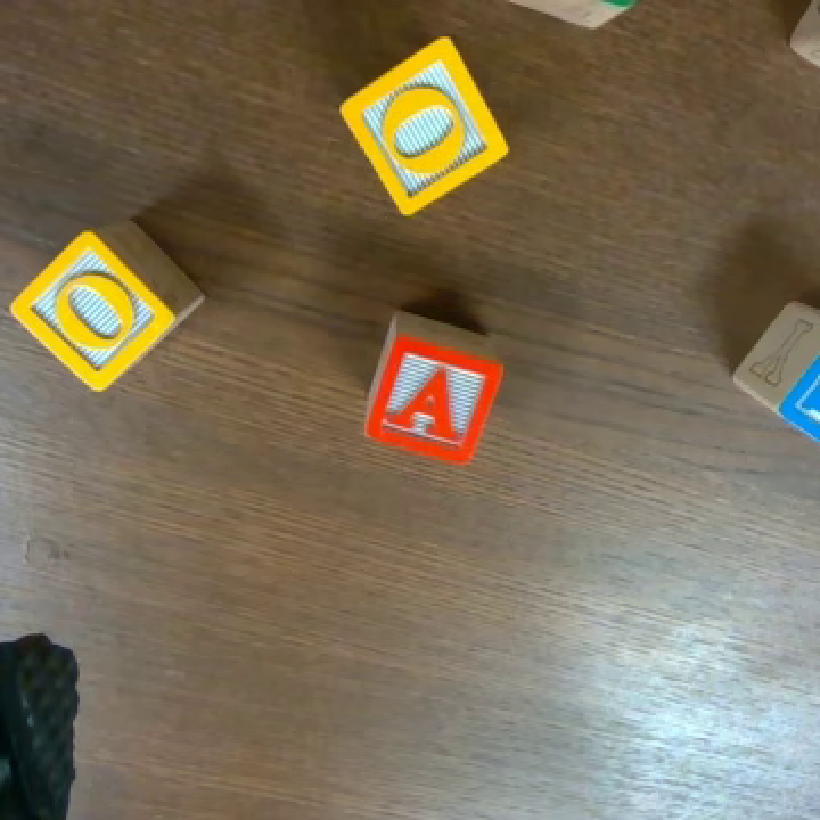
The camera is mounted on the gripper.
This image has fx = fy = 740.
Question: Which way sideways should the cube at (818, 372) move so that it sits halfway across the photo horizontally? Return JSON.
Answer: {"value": "left"}

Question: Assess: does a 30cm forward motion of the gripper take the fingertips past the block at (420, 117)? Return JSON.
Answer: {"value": true}

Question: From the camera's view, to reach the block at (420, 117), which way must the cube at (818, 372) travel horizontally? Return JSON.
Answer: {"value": "left"}

